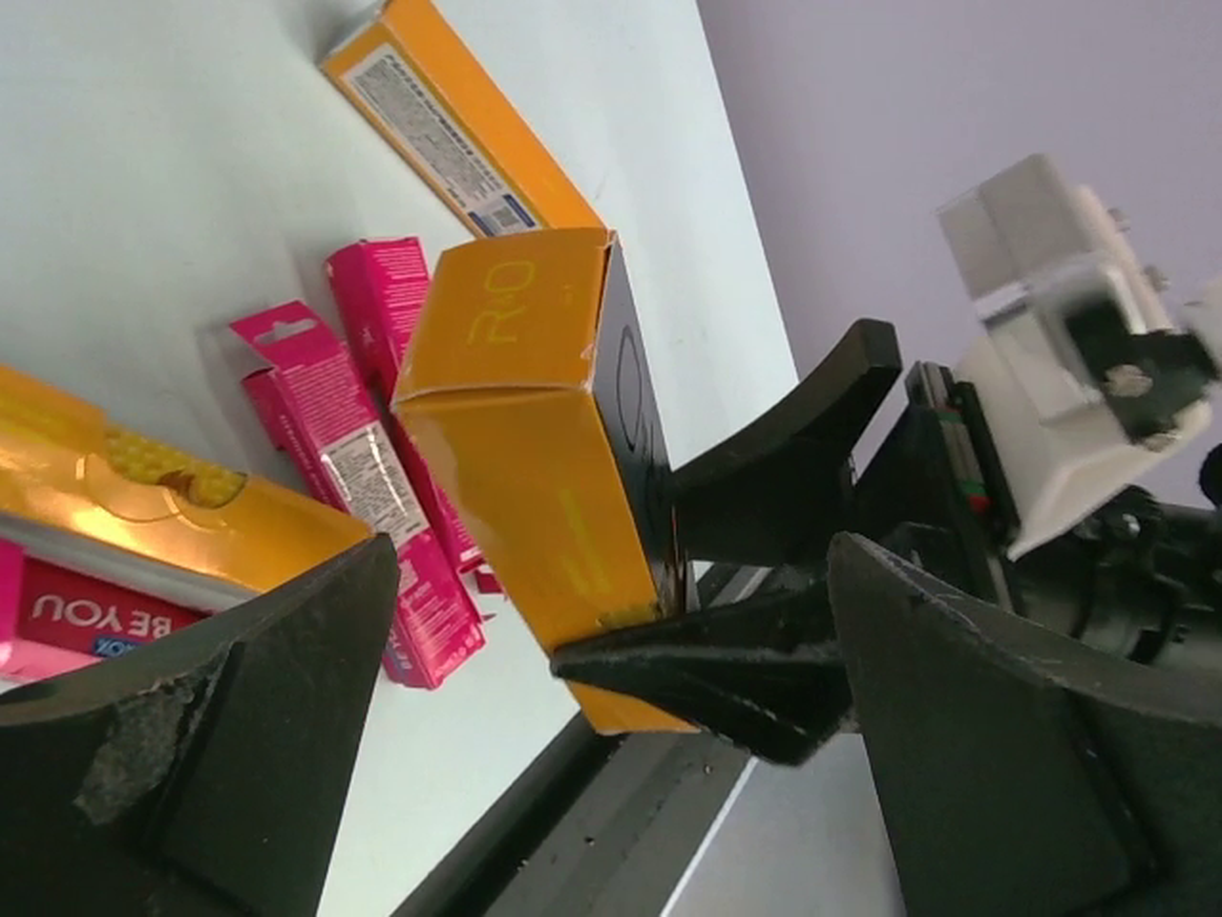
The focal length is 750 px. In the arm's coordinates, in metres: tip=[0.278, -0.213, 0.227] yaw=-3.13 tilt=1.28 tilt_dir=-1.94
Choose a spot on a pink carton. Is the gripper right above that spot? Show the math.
Pink carton: pixel (316, 409)
Where the gripper would land: (220, 585)
Offset right in the picture ≈ 0.038 m
Offset up in the picture ≈ 0.074 m
Picture right, in the arm's axes = (cos(yaw), sin(yaw)) = (cos(-3.13), sin(-3.13)) = (-1.000, -0.012)
Picture up, in the arm's axes = (-sin(yaw), cos(yaw)) = (0.012, -1.000)
Move = offset right × picture right + offset up × picture up = 0.038 × (-1.000, -0.012) + 0.074 × (0.012, -1.000) = (-0.037, -0.074) m
Target = tip + move = (0.278, -0.213) + (-0.037, -0.074) = (0.241, -0.287) m
Distance to move = √((-0.037)² + (-0.074)²) = 0.083 m
Lined up (within 0.02 m)? 0.083 ≥ 0.02, so no
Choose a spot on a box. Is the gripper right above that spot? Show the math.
Box: pixel (401, 65)
Where the gripper would land: (220, 585)
Offset right in the picture ≈ 0.058 m
Offset up in the picture ≈ 0.245 m
Picture right, in the arm's axes = (cos(yaw), sin(yaw)) = (cos(-3.13), sin(-3.13)) = (-1.000, -0.012)
Picture up, in the arm's axes = (-sin(yaw), cos(yaw)) = (0.012, -1.000)
Move = offset right × picture right + offset up × picture up = 0.058 × (-1.000, -0.012) + 0.245 × (0.012, -1.000) = (-0.055, -0.246) m
Target = tip + move = (0.278, -0.213) + (-0.055, -0.246) = (0.223, -0.459) m
Distance to move = √((-0.055)² + (-0.246)²) = 0.252 m
Lined up (within 0.02 m)? 0.252 ≥ 0.02, so no
